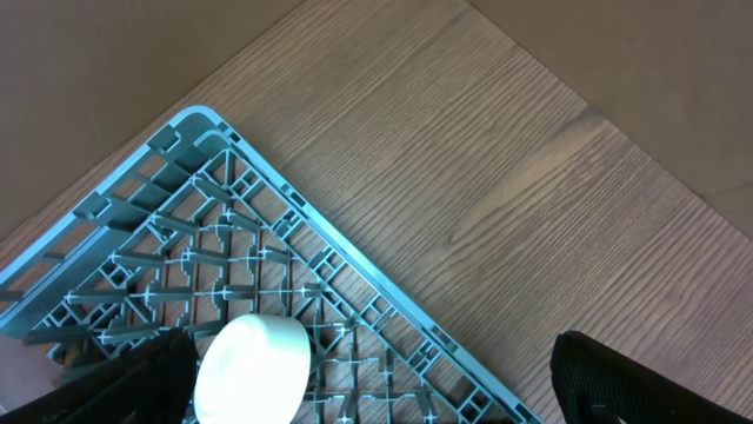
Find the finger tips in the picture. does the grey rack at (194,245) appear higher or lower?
In the picture, the grey rack at (194,245) appears higher than the finger tips.
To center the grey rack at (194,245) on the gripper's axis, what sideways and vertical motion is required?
It's 215mm left and 155mm down.
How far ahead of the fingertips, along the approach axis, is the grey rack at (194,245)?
322mm more.
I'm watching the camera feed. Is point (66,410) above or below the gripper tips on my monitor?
In the picture, point (66,410) is below the gripper tips.
